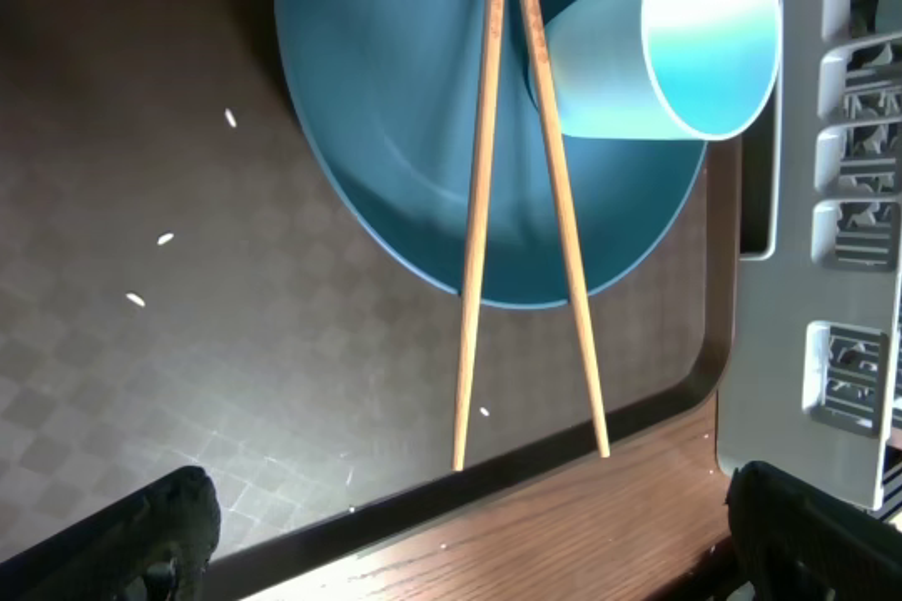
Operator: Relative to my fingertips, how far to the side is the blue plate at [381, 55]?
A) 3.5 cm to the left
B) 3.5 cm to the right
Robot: A) 3.5 cm to the left
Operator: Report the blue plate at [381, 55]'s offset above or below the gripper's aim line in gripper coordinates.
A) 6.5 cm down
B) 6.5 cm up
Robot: B) 6.5 cm up
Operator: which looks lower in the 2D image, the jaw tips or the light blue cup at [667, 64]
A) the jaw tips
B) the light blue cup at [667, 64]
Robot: A) the jaw tips
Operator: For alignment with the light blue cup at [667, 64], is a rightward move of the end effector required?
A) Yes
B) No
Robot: A) Yes
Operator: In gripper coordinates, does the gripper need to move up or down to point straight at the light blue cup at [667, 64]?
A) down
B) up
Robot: B) up
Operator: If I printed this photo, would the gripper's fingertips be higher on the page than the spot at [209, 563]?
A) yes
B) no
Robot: A) yes
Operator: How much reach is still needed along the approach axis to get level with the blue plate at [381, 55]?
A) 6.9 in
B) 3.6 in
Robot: A) 6.9 in
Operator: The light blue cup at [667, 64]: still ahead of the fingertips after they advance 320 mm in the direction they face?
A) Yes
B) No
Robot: B) No
